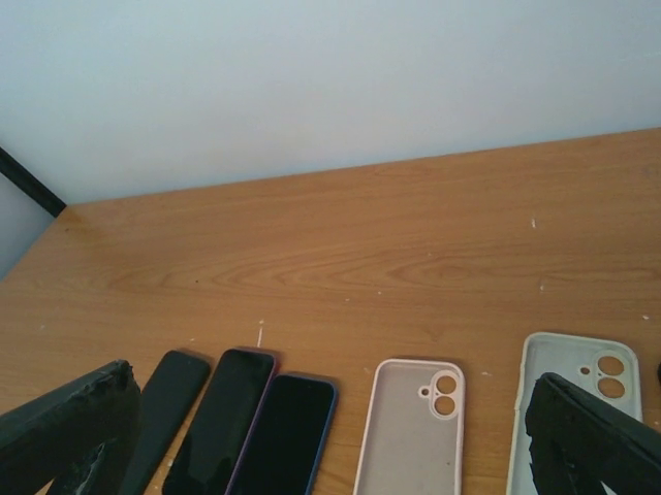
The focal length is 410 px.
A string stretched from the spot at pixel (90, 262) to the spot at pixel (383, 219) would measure 20.0 inches.
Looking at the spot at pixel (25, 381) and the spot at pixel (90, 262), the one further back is the spot at pixel (90, 262).
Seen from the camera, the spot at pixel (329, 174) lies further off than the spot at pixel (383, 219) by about 3.9 inches.
